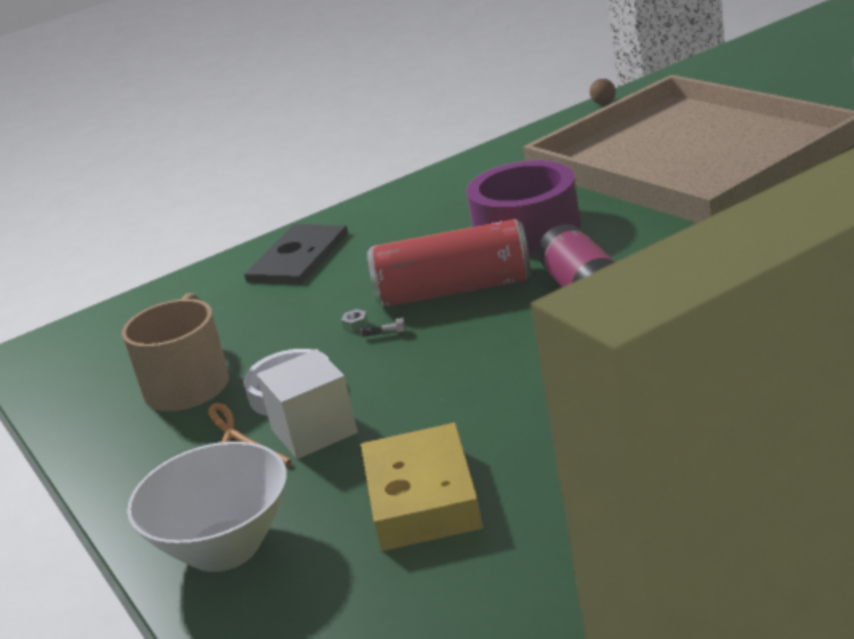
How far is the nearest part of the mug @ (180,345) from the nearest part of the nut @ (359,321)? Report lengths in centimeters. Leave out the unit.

10.4

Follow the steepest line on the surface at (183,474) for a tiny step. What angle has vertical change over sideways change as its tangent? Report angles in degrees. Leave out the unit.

63

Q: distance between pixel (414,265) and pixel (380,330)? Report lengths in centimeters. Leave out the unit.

6.4

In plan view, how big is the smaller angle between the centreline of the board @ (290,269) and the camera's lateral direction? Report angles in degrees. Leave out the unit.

68

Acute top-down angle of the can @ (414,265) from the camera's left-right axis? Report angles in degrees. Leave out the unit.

4

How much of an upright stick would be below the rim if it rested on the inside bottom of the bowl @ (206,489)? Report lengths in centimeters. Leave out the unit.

4.5

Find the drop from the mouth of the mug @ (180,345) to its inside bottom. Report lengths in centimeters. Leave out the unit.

6.0

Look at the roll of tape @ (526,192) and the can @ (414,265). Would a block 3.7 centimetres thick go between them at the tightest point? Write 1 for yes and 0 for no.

0

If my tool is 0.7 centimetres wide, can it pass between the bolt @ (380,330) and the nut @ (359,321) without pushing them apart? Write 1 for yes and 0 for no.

1

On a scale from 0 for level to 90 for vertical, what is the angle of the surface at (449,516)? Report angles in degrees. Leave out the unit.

90

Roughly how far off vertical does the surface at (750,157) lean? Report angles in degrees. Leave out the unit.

90

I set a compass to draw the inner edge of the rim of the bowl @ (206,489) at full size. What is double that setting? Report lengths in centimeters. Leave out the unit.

10.1

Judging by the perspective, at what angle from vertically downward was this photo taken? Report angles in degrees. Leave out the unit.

61

